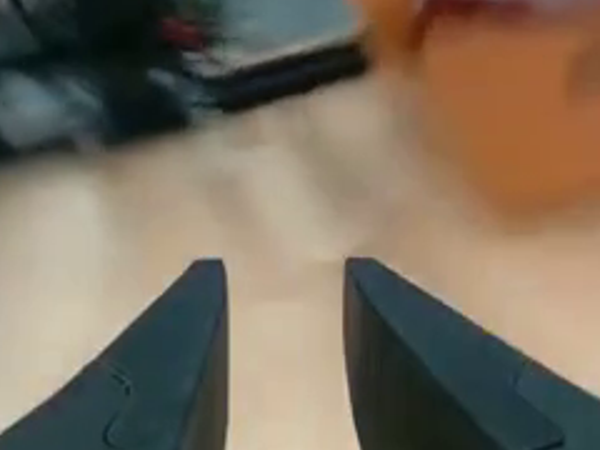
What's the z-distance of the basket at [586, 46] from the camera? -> approx. 420 mm
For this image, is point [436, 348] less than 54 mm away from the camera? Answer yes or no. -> no
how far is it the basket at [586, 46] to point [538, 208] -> approx. 88 mm
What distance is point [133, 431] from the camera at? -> approx. 63 mm
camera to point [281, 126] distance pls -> approx. 694 mm
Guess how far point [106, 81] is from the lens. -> approx. 746 mm
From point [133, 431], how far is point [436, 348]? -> approx. 32 mm
